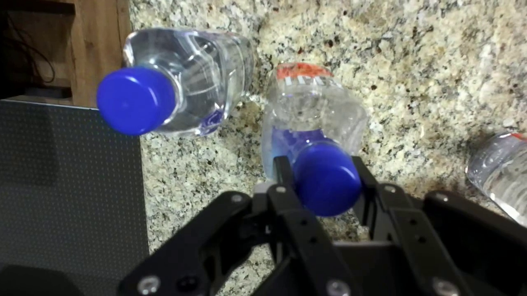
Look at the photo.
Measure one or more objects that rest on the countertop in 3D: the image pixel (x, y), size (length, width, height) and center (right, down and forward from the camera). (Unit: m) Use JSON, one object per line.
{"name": "clear plastic bottle", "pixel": [179, 82], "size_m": [0.063, 0.049, 0.183], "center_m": [-0.038, -0.055, 0.213]}

